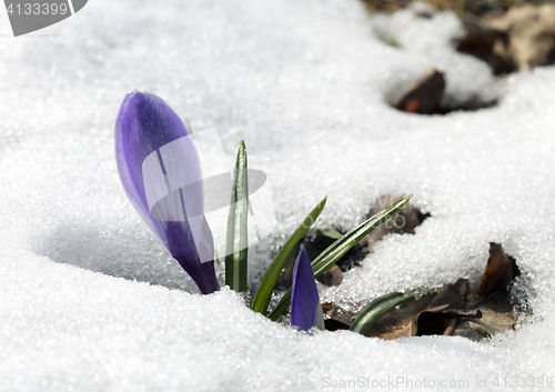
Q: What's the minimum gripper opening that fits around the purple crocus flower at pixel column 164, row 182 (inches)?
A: Approximately 0.7 inches.
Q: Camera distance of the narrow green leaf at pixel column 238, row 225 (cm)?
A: The narrow green leaf at pixel column 238, row 225 sits about 17.8 centimetres away.
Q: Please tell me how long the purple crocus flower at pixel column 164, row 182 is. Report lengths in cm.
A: It's about 5.0 centimetres long.
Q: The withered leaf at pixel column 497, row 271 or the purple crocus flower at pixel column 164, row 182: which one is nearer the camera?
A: The purple crocus flower.
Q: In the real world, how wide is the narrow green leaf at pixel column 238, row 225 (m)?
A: Roughly 0.005 metres.
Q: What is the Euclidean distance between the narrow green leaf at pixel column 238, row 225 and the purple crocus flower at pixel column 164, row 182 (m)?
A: I get 0.027 metres.
